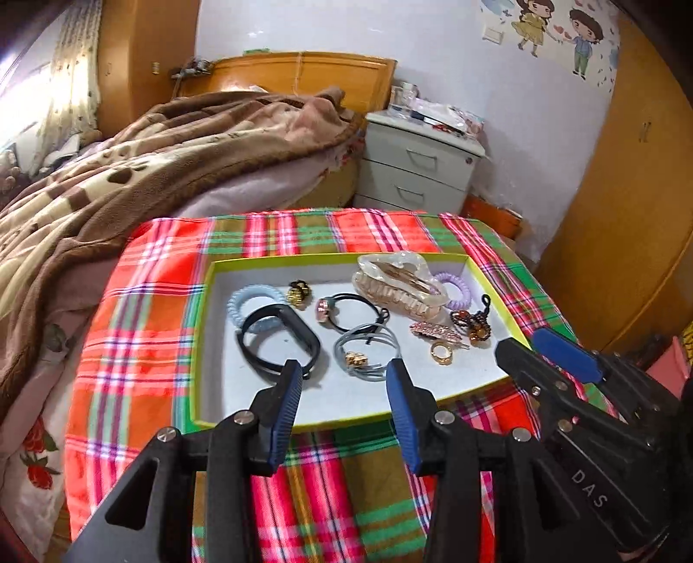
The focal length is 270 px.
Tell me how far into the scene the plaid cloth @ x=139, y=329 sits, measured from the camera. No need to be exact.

19 cm

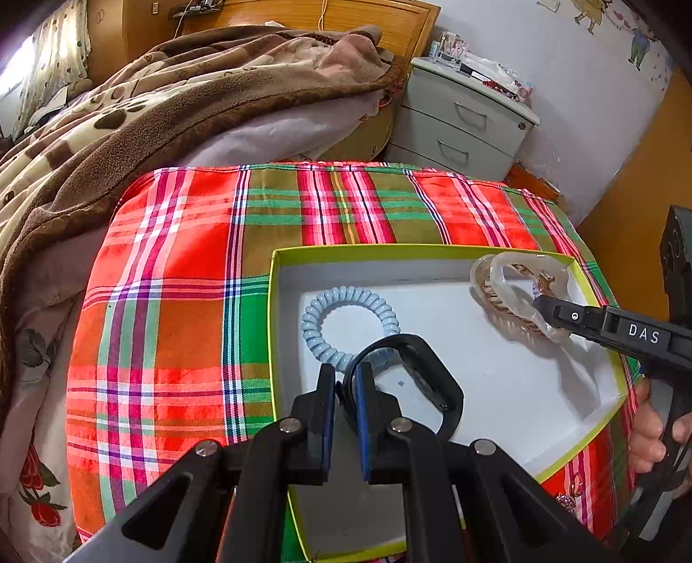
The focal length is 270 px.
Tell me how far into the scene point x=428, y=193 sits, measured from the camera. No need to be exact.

25 cm

